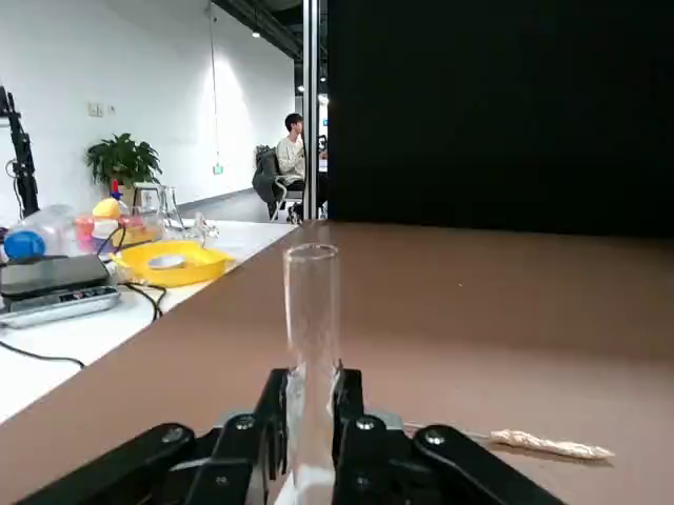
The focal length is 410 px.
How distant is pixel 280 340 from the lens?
1.659 ft

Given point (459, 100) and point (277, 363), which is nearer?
point (277, 363)

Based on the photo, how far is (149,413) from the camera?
1.191ft

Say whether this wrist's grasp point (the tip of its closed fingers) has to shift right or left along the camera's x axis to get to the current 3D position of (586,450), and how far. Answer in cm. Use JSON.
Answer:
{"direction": "right", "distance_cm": 20.5}

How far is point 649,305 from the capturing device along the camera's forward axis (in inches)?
25.01

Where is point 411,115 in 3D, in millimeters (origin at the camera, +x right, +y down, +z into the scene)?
(209, -414, 1179)

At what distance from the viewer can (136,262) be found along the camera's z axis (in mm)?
721

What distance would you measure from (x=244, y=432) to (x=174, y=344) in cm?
42.5

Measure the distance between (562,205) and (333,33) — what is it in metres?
0.820

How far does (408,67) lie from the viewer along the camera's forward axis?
1150 mm

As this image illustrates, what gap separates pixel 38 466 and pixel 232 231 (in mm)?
870

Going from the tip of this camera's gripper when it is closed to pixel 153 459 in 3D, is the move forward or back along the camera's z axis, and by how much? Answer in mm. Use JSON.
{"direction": "back", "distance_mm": 61}

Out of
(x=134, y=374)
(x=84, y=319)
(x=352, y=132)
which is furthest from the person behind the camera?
(x=352, y=132)

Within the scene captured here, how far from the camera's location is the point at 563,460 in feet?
1.035

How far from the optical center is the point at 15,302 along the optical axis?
0.557m

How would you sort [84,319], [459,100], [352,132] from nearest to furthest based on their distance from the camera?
[84,319]
[459,100]
[352,132]

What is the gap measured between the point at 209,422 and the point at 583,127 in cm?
118.3

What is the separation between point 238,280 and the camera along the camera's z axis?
2.376 feet

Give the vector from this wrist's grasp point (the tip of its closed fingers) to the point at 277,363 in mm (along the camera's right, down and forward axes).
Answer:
(-60, 66, 296)

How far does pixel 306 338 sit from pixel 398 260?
75.5 cm

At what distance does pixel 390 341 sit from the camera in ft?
1.663

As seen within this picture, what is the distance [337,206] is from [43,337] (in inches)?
35.59

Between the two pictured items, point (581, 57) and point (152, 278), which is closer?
point (152, 278)

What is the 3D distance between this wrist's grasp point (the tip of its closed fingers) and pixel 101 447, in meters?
0.263

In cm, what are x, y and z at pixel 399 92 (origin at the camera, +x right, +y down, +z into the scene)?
(17.4, -47.8, 116.9)

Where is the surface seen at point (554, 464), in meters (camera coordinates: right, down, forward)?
(0.165, 0.158, 0.310)
